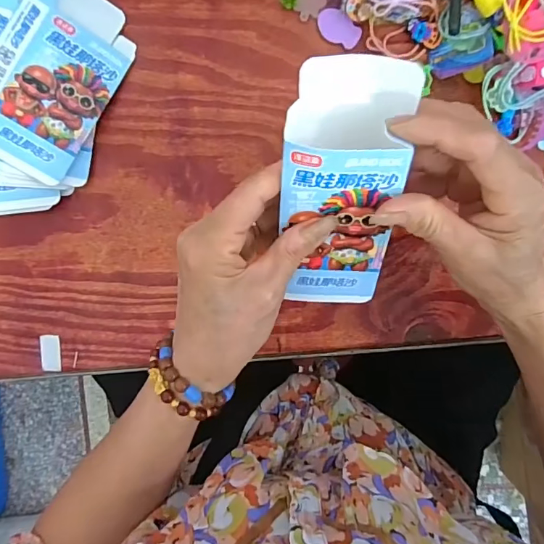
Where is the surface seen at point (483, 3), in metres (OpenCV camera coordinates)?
(0.147, -0.187, 0.307)

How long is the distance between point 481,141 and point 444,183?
0.231 feet

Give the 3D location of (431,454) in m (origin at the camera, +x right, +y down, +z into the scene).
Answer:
(0.148, 0.168, 0.406)

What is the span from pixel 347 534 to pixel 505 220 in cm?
19.8

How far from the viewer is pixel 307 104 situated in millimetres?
215

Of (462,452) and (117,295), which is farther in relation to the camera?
(462,452)

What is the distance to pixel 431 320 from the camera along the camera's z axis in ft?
1.212

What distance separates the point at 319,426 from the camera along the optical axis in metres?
0.388

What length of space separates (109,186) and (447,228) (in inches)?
10.68

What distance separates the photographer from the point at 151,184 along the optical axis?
1.205 feet

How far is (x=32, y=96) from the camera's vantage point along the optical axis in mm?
334

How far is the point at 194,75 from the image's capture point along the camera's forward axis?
1.176 ft

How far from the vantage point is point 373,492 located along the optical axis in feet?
0.924

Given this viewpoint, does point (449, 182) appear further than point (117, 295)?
No

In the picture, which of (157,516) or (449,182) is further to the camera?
(157,516)

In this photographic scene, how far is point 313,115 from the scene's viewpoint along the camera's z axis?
0.216 meters

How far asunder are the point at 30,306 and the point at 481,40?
0.423m

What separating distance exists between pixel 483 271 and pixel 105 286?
0.296 m

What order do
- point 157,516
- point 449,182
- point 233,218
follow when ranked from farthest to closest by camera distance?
1. point 157,516
2. point 449,182
3. point 233,218

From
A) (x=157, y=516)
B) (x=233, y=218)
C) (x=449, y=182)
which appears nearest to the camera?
(x=233, y=218)

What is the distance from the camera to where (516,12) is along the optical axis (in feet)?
0.970

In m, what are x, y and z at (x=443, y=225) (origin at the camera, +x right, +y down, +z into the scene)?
(0.090, -0.025, 0.232)

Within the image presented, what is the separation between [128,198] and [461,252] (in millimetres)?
265
